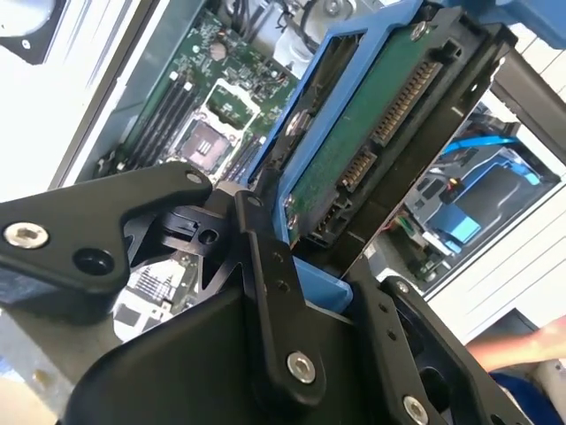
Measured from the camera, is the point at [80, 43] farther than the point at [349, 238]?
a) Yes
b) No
a)
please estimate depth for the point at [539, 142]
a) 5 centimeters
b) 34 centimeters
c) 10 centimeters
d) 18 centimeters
b)
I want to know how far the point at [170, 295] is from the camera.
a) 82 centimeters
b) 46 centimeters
b)
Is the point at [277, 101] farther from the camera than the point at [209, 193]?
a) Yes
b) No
a)
